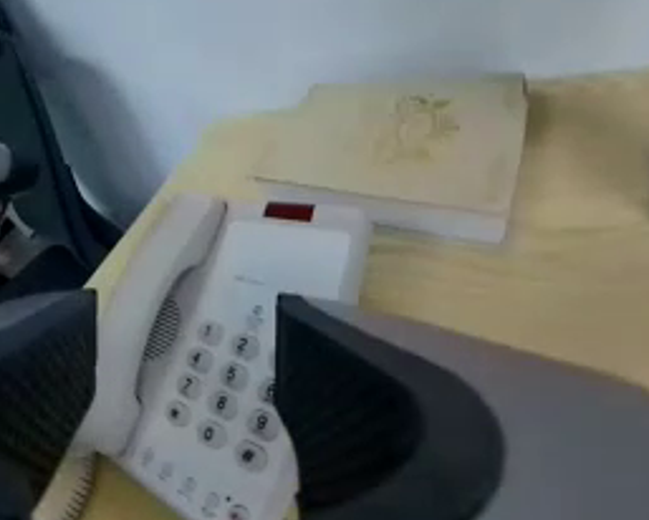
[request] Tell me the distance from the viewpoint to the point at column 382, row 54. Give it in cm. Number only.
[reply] 37.7
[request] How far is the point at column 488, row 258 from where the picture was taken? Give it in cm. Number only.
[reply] 28.7
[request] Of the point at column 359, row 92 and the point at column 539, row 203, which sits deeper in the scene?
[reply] point at column 359, row 92
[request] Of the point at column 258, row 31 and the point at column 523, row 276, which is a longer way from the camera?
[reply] point at column 258, row 31
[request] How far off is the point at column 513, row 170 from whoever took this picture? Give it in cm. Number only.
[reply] 26.5
